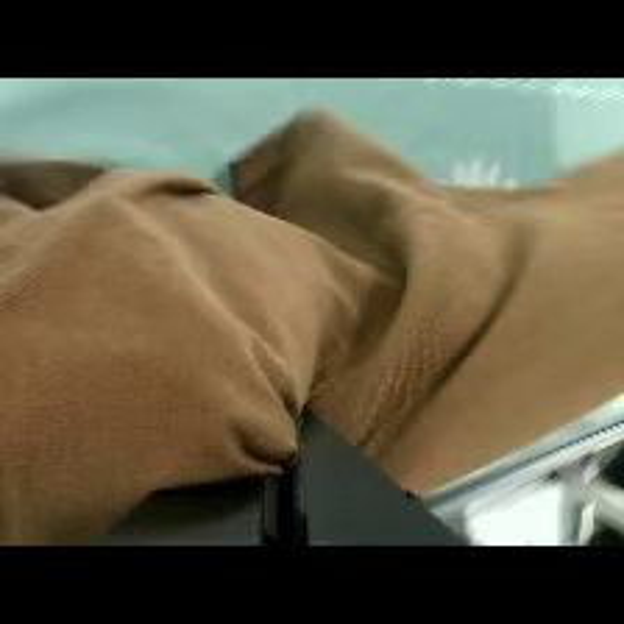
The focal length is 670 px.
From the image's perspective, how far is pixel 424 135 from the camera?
0.438m

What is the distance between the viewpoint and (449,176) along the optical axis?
45.5cm

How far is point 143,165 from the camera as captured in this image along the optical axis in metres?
0.326

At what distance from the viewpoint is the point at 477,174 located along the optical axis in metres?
0.472

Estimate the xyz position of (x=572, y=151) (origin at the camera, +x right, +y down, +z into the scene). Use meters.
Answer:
(0.225, -0.137, 0.536)

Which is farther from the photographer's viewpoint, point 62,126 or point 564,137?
point 564,137

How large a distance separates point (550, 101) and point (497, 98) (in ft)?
0.205

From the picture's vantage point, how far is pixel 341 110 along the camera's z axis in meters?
0.396

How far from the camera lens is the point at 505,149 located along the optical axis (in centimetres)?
48.8

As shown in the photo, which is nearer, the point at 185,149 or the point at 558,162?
the point at 185,149

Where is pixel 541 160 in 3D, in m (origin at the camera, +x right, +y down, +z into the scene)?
(0.193, -0.125, 0.513)

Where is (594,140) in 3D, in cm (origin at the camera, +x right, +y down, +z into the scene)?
(25.1, -15.0, 55.2)

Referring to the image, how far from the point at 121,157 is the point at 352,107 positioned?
152 millimetres

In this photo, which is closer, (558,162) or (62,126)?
(62,126)

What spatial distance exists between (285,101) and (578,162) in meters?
0.291

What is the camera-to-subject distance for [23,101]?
0.956ft

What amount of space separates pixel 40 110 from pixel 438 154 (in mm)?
259

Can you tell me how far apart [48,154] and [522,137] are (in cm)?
35.0

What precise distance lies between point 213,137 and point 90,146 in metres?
0.066

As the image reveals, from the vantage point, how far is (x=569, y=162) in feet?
1.758

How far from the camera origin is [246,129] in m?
0.359
